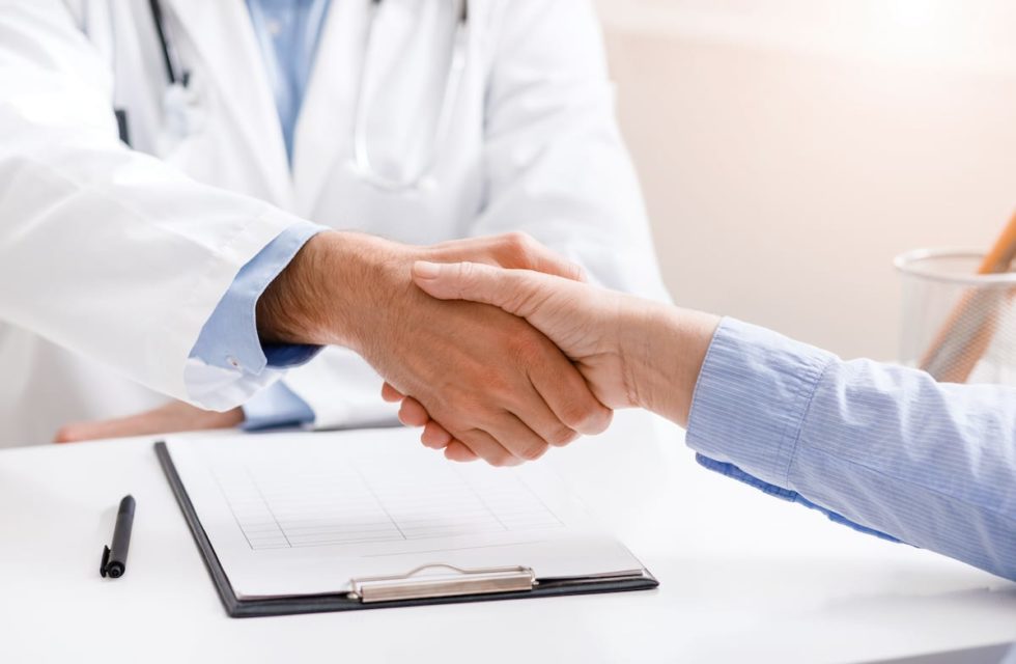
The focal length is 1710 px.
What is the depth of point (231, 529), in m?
0.959
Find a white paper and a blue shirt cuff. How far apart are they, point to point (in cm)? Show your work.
White paper: pixel (375, 513), depth ≈ 99.4 cm
Blue shirt cuff: pixel (757, 410), depth ≈ 93.2 cm
Difference across the image ≈ 22.2 cm
Depth difference = 99.4 - 93.2 = 6.2 cm
Distance = √(difference across the image² + depth difference²) = √(22.2² + 6.2²) = 23.0 cm
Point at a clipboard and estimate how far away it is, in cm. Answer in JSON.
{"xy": [395, 583], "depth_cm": 88.3}
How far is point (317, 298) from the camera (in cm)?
105.6
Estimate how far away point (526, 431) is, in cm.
105.9
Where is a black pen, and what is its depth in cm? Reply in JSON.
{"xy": [119, 542], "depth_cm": 92.9}
